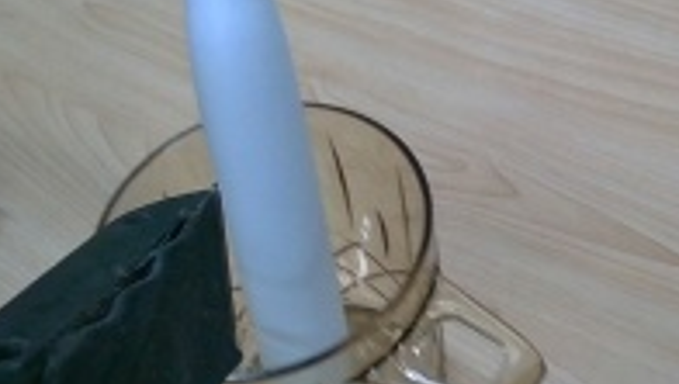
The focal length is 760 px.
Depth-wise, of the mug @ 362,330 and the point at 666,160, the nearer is the mug @ 362,330.
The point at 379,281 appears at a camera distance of 24.7 centimeters.
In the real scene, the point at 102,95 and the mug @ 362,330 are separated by 24.9 centimeters, point to point.
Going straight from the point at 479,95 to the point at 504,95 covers 1.1 centimeters.
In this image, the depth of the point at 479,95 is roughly 33.0 centimeters.
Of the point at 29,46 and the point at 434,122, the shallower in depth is the point at 434,122.
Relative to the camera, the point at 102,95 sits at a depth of 36.9 centimeters.
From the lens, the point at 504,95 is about 32.8 centimeters away.
